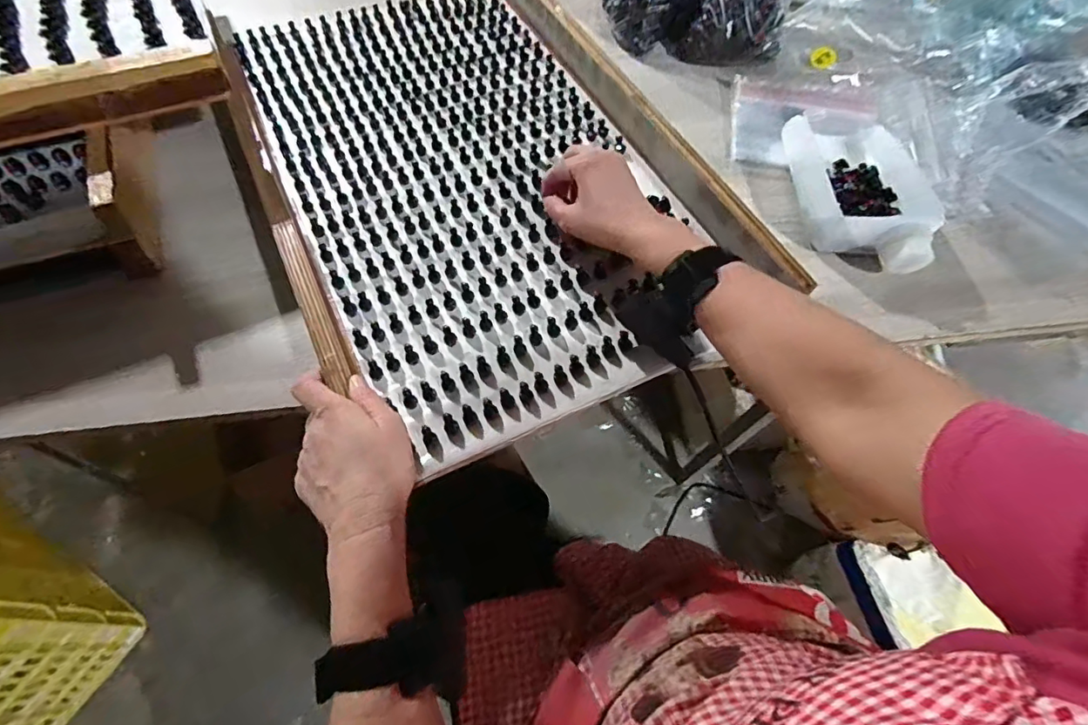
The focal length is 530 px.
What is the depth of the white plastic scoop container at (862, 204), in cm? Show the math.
Edge pixels: (797, 202), (941, 202)
True size ≈ 14.6 cm
Size in the image = 941 - 797 = 144 px
Distance = focal length · true size / size in the image = 530 · 14.6 / 144 = 53.7 cm
